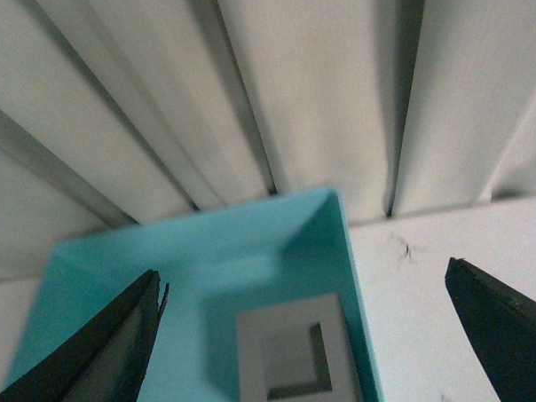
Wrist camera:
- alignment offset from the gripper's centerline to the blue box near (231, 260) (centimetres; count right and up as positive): (-4, -21)
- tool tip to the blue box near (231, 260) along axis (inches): 10
